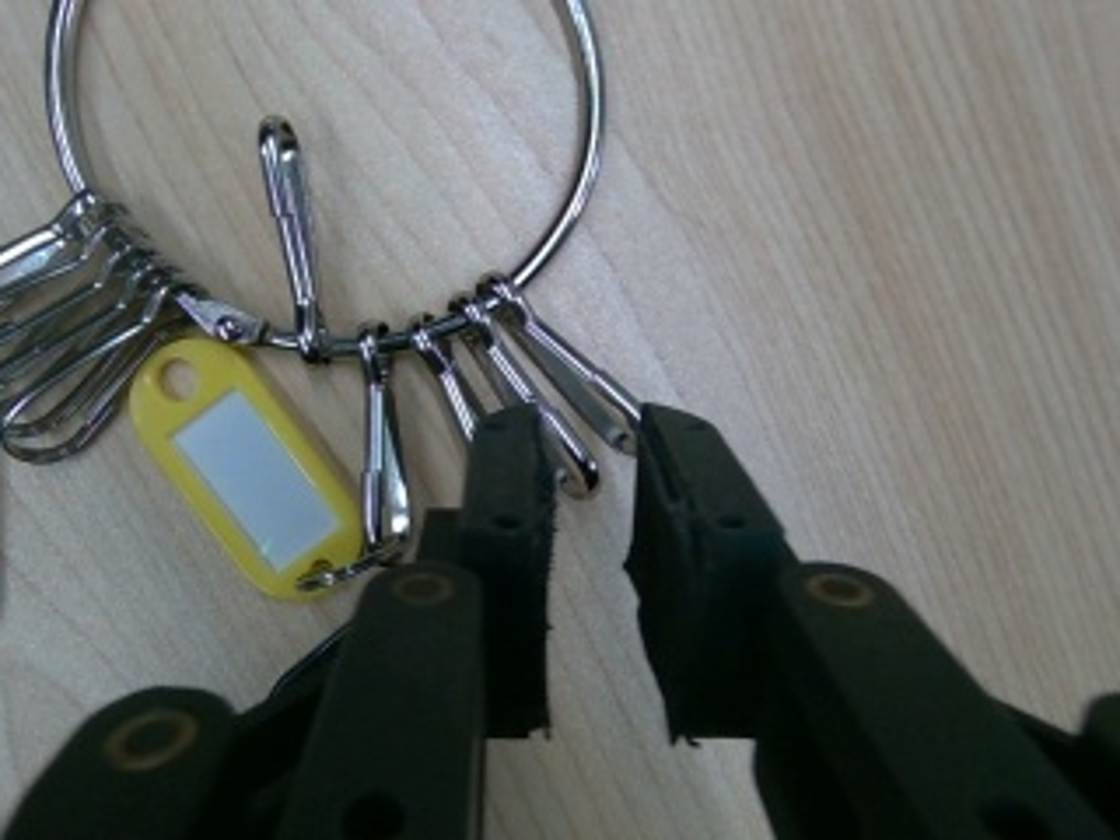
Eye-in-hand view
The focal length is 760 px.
**What is the real-world size of the yellow tag at [253, 474] at its longest (centimeters)?**
4 centimetres

**How far into the scene is the yellow tag at [253, 474], counting from the camera (centimeters)?**
12 centimetres

**the yellow tag at [253, 474], width
Answer in centimeters.**
2 centimetres

